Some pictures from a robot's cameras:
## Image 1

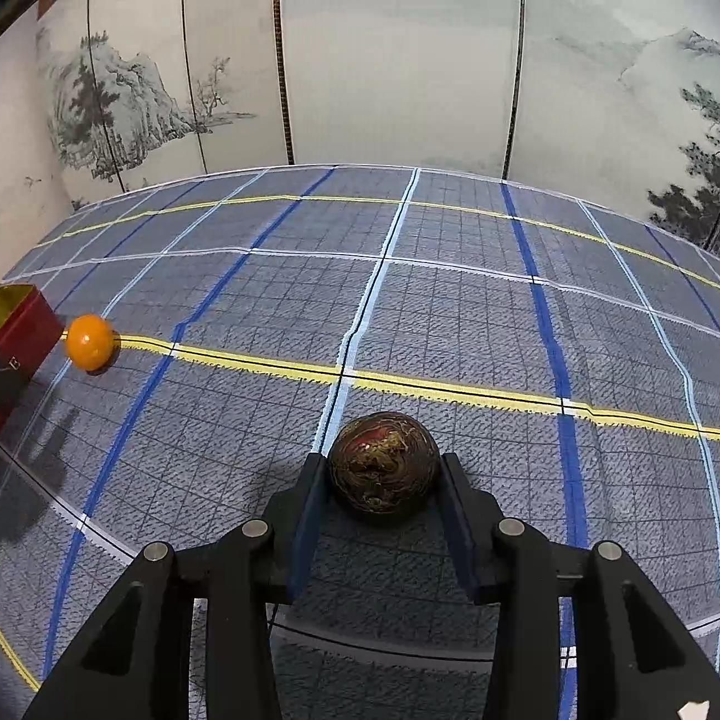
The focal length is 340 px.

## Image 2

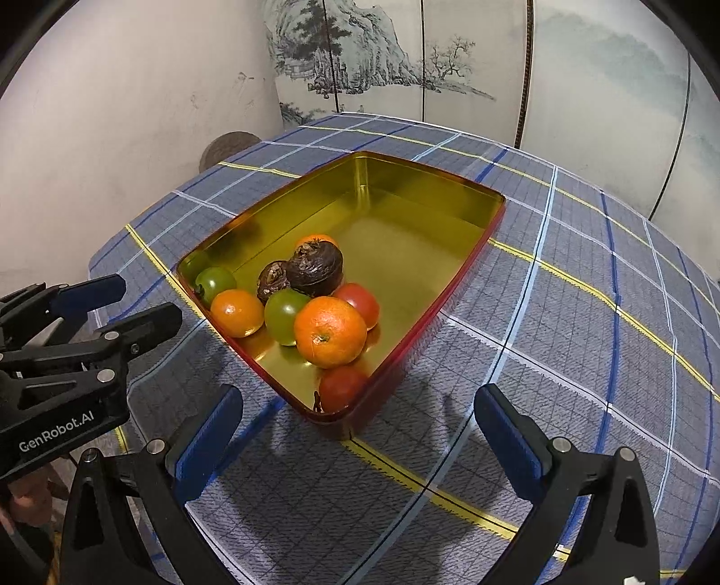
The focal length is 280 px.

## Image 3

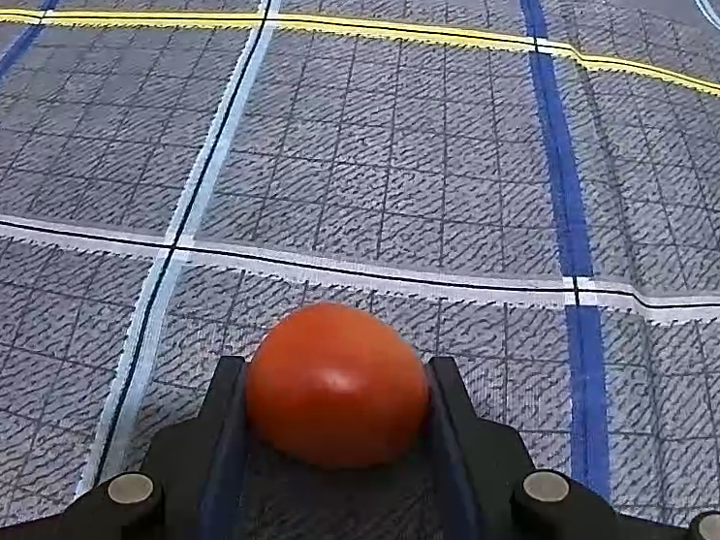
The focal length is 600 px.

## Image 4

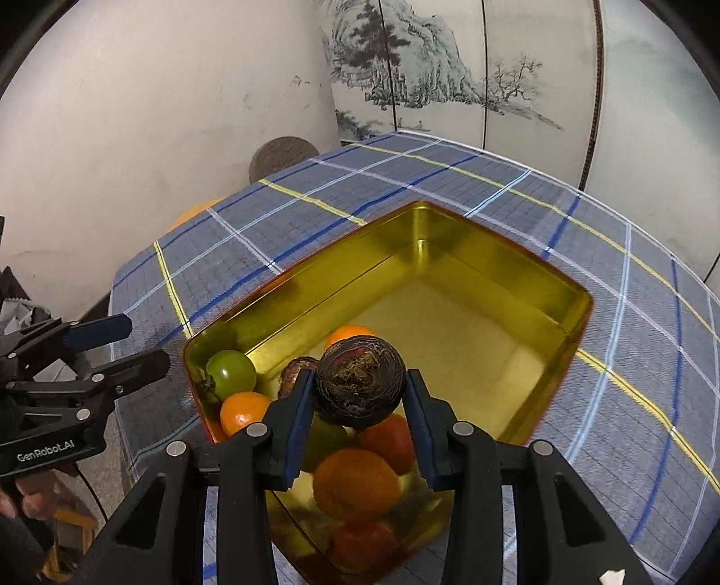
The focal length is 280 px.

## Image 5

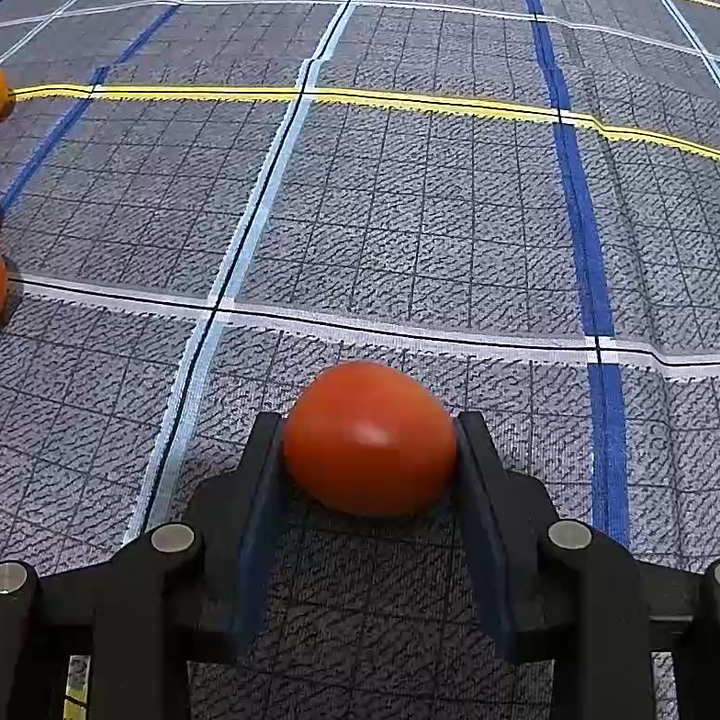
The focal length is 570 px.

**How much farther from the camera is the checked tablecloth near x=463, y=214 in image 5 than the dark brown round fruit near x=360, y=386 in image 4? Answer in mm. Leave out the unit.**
73

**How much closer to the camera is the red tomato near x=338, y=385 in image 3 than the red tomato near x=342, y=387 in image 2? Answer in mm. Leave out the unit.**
38

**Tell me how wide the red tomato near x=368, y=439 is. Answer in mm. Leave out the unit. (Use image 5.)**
34

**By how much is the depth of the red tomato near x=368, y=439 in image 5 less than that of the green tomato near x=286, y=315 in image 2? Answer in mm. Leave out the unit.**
66

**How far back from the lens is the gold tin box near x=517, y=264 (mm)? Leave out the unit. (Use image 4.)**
190

